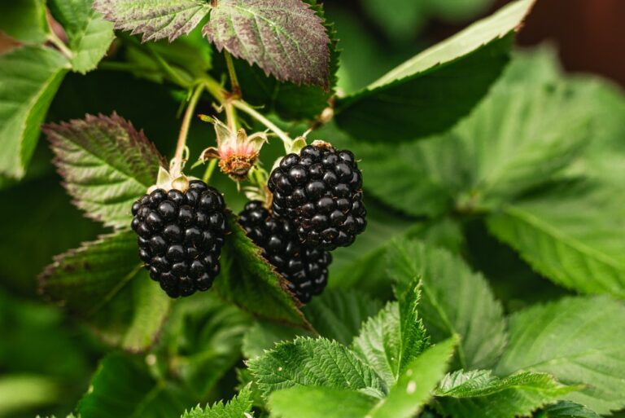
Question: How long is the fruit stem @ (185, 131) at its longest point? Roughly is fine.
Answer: 1 inch

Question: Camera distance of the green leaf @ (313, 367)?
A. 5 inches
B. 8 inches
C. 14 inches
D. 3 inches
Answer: B.

